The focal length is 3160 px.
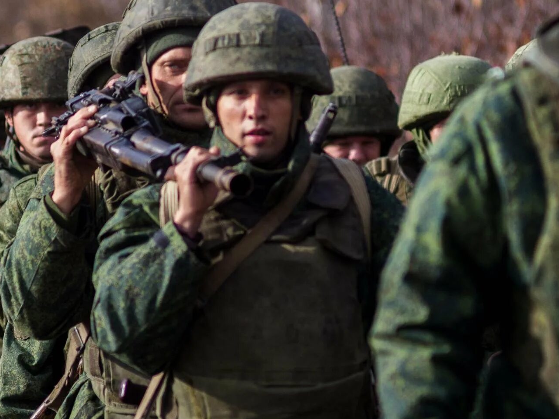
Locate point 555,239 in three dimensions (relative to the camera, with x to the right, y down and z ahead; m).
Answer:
(0.62, 0.07, 7.08)

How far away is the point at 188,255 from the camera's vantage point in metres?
8.76

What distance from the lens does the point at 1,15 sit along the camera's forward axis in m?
72.9

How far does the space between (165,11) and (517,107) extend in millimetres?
4241

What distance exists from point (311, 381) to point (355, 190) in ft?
2.37

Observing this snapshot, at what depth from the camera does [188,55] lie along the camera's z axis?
11297 millimetres

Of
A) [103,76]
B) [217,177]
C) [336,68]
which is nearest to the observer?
[217,177]

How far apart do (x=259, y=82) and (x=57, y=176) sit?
164 centimetres

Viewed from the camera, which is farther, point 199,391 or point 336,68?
point 336,68

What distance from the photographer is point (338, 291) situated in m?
9.05

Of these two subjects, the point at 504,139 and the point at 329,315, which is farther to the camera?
the point at 329,315

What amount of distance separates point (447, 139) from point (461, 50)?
1655 cm

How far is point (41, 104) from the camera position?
1415 centimetres

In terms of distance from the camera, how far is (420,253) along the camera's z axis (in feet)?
24.0

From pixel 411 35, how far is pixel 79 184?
49.1 ft

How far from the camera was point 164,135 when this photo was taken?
11.0m

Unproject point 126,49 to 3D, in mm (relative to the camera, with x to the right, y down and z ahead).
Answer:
(-564, -588, 11613)

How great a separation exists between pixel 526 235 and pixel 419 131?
7.02 metres

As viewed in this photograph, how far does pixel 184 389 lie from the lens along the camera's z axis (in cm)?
917

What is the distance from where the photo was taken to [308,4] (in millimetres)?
29681

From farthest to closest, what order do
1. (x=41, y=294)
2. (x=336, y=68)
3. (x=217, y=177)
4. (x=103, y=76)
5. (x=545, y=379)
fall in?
(x=336, y=68)
(x=103, y=76)
(x=41, y=294)
(x=217, y=177)
(x=545, y=379)

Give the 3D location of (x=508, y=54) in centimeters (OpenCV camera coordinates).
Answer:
(164, -111, 2271)

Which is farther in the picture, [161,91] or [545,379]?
[161,91]
